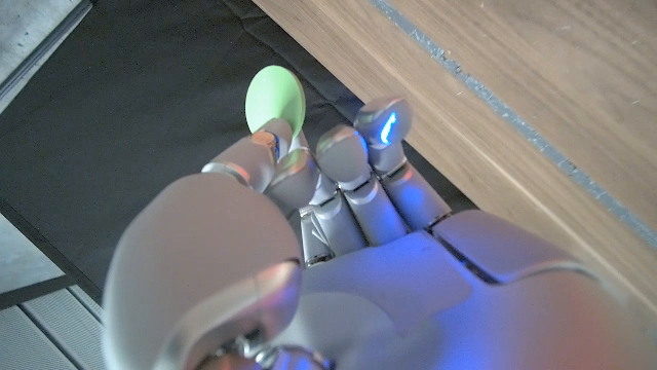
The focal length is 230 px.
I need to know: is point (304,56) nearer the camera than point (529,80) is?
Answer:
No
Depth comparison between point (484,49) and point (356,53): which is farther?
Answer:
Point (356,53) is farther.
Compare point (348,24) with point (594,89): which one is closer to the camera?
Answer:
Should be point (594,89).
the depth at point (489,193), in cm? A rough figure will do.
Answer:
Depth: 46 cm.
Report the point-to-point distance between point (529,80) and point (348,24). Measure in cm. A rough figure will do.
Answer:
Roughly 26 cm.
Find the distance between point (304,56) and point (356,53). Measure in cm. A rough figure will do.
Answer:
roughly 20 cm
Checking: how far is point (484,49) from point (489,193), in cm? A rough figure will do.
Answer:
That's roughly 30 cm.
